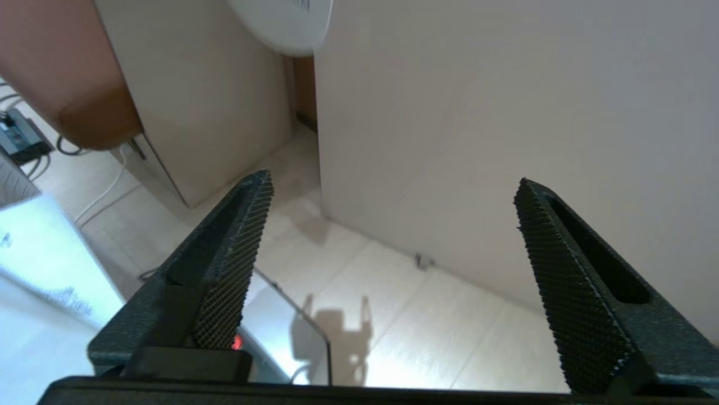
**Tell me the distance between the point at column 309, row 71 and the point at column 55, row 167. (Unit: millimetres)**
881mm

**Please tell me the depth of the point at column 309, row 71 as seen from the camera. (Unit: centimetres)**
108.1cm

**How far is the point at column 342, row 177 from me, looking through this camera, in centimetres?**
87.0cm

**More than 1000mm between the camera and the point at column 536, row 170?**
No

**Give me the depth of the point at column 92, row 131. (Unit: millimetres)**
768mm

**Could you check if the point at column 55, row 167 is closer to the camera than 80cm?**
No

